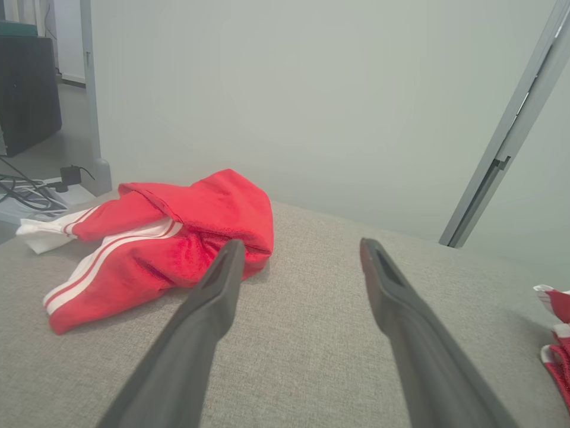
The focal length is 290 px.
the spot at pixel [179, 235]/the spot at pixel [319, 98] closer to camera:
spot at pixel [179, 235]
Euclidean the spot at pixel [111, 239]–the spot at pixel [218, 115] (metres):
0.54
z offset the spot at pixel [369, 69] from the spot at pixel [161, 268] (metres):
0.39
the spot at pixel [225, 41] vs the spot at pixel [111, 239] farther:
spot at pixel [225, 41]
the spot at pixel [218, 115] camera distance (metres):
0.74
